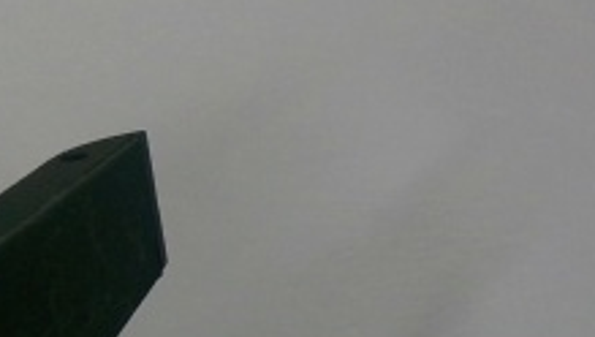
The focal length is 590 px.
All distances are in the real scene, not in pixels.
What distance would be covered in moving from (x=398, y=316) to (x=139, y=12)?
173mm

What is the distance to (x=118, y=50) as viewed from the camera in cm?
26.0

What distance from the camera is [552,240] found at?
0.20m

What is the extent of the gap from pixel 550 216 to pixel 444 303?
0.175ft

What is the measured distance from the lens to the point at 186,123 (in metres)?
0.24

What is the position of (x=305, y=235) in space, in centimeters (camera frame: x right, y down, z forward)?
(0.4, 2.3, 20.8)

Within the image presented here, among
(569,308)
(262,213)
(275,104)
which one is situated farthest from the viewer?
(275,104)

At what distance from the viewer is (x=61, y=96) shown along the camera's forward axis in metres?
0.25

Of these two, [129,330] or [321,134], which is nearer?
[129,330]

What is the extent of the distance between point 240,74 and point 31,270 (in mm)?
184

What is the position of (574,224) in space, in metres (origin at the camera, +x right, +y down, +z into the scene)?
(0.101, 0.021, 0.202)

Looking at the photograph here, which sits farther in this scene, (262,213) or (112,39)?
(112,39)

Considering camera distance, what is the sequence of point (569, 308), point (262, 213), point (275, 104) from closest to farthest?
1. point (569, 308)
2. point (262, 213)
3. point (275, 104)

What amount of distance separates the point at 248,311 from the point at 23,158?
0.10 meters

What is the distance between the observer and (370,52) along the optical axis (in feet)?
0.82

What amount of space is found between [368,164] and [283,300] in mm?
60

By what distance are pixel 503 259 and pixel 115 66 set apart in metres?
0.17

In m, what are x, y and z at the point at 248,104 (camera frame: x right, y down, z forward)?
(-0.018, -0.025, 0.240)

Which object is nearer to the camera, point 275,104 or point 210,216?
point 210,216

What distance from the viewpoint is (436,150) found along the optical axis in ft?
0.73

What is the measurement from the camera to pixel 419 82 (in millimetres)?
241

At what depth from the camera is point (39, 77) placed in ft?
0.83

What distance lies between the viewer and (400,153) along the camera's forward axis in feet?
0.73
